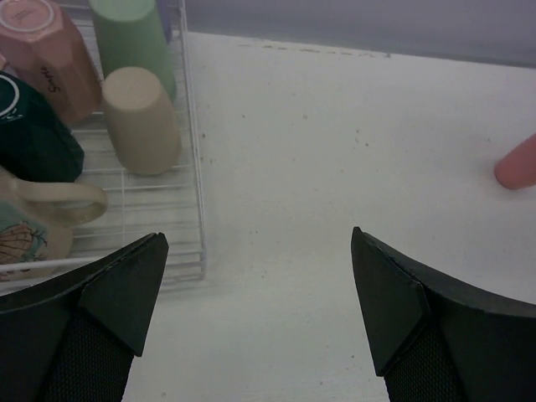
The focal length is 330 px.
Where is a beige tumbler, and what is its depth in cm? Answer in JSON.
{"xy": [140, 119], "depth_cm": 30.0}
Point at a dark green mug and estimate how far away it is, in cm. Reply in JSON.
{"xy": [39, 151], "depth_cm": 29.4}
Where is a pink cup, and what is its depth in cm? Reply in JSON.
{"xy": [42, 43], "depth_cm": 29.9}
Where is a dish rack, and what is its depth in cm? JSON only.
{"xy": [162, 203], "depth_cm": 41.7}
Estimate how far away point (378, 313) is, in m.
0.109
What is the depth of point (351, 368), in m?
0.385
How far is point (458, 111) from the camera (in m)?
0.590
